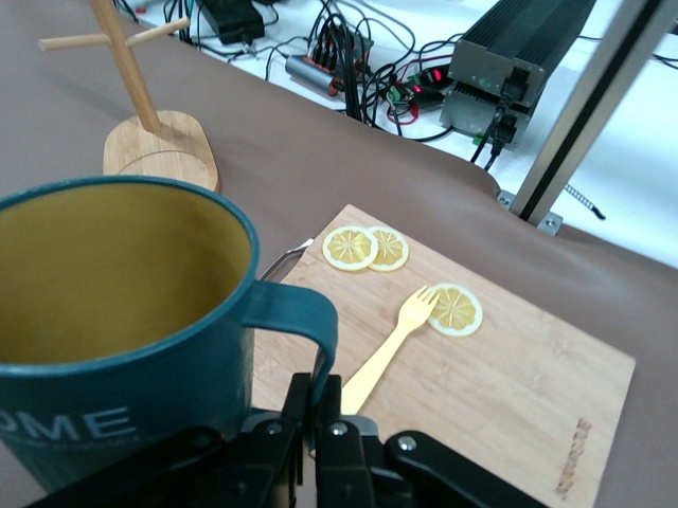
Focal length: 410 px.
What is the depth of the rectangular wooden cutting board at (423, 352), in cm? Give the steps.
Physical span ~ 32.3 cm
Endpoints: (285, 278), (608, 453)
Apparent span = sqrt((608 - 285)**2 + (453 - 278)**2) = 367 px
Distance = focal length * physical span / apparent span = 410 * 32.3 / 367 = 36.1 cm
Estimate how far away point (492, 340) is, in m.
0.39
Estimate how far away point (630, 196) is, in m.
0.54
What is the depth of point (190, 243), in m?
0.14
